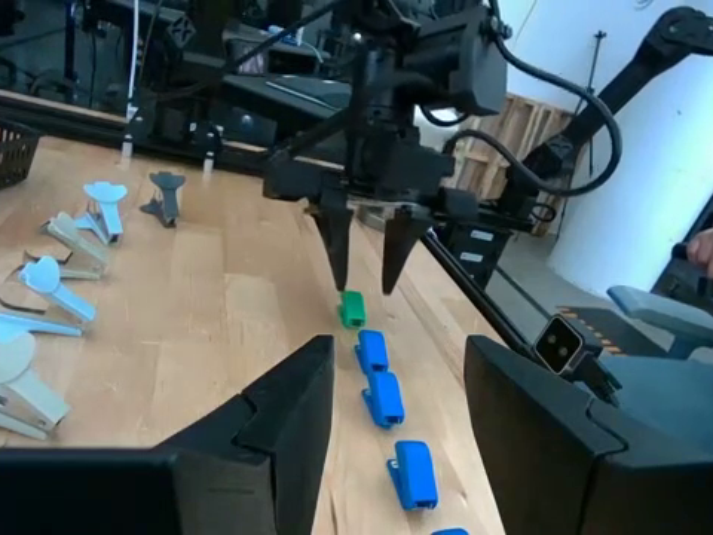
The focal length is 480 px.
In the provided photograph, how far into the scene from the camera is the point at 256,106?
1.19 metres

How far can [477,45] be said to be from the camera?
359 mm

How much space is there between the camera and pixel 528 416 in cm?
7.4

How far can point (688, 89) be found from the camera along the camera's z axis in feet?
7.71

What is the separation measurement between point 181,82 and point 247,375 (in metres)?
0.45

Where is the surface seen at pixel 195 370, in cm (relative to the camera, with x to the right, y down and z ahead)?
(-11.4, 7.3, 33.7)

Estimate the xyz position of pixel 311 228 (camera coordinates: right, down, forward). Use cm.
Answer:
(-6.0, -5.2, 63.5)

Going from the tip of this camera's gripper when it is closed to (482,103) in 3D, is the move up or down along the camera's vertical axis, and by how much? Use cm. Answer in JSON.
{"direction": "up", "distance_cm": 14.5}

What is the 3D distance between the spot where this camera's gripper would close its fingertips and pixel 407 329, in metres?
0.38

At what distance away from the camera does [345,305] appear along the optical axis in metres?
0.45

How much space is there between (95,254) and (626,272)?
9.312 feet

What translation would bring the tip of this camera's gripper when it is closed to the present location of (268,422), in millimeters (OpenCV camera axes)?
(-21, 1, -45)

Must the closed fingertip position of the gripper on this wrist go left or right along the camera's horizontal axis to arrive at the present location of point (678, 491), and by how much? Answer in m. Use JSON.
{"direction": "right", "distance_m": 0.021}

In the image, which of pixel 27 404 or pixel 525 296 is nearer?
pixel 27 404

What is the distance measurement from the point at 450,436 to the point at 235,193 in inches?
17.45

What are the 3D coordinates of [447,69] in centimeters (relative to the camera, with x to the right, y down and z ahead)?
(7.0, -15.3, 37.3)

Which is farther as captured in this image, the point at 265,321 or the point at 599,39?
the point at 599,39

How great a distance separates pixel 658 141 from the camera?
2.47 metres

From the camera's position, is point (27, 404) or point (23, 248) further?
point (23, 248)

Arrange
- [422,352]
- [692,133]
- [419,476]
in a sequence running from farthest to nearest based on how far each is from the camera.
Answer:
[692,133]
[422,352]
[419,476]

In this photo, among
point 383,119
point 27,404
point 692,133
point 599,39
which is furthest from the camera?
point 599,39

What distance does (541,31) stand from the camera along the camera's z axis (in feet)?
10.98

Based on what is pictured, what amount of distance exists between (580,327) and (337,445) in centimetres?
26.8

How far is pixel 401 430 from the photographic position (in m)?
0.35

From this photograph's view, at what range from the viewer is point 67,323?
1.093ft

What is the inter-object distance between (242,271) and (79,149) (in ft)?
1.08

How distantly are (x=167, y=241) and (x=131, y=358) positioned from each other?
18.3 centimetres
